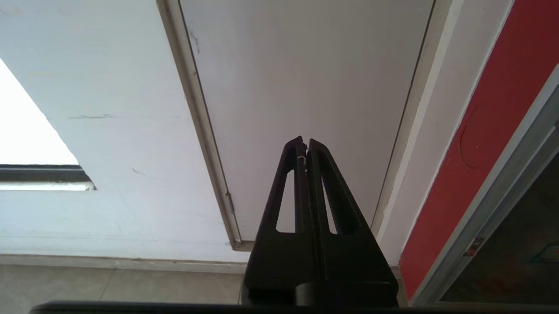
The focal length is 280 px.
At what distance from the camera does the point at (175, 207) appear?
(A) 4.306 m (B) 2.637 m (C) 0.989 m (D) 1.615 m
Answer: C
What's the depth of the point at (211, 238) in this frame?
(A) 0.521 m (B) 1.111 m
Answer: B
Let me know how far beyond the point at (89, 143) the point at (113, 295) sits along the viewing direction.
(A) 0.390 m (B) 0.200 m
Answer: A
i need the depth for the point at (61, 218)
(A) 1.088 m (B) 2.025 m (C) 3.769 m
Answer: A
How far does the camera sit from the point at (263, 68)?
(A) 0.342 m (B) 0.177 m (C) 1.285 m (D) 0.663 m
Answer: D
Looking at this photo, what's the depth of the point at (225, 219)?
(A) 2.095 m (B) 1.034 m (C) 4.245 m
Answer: B
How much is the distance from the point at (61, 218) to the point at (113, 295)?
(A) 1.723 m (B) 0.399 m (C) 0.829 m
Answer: B
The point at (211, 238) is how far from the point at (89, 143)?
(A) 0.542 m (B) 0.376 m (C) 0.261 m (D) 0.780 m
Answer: A
